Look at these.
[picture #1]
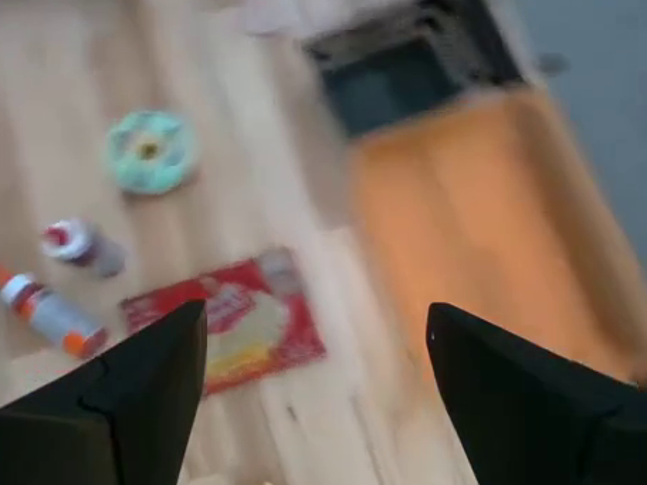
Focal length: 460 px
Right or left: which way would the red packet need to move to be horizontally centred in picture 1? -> right
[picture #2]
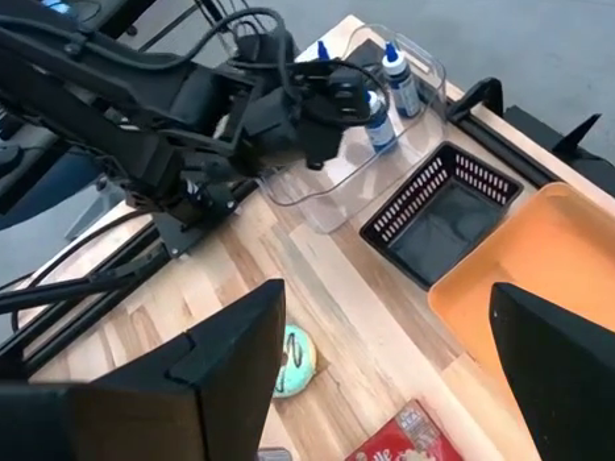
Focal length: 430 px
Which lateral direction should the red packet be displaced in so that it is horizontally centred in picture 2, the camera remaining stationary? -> left
